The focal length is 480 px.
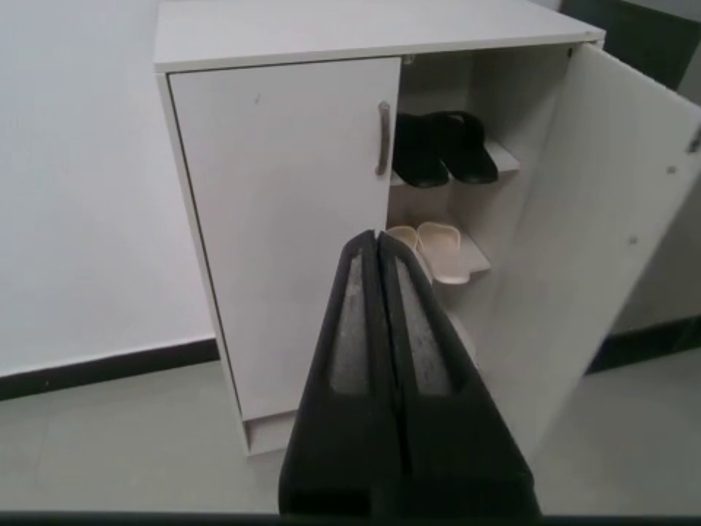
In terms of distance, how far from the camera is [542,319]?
2.317ft

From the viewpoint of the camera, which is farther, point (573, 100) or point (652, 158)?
point (573, 100)

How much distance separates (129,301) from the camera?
0.90 m

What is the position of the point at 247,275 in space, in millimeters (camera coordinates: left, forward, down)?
(126, 586, 15)

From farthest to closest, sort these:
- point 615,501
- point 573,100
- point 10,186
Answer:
point 615,501, point 10,186, point 573,100

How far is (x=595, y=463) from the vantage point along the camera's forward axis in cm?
94.1

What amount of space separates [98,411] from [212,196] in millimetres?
681

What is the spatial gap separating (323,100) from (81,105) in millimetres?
399

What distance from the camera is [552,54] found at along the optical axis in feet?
1.97

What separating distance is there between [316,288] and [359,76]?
0.914 ft

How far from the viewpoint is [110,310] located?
899 mm

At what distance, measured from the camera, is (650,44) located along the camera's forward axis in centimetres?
64.0

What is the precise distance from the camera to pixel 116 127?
2.276 feet

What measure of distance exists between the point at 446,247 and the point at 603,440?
21.01 inches

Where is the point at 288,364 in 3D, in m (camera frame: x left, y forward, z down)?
(0.094, 0.724, 0.153)

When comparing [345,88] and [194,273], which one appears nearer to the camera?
[345,88]

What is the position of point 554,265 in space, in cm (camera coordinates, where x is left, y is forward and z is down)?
(-27.7, 66.4, 0.3)

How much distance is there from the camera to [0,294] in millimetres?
810

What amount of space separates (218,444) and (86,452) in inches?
9.65

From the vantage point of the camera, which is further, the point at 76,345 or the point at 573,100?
the point at 76,345

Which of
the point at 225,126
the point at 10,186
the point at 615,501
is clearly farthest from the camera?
the point at 615,501

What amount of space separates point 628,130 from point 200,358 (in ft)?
2.88

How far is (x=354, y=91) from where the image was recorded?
483mm
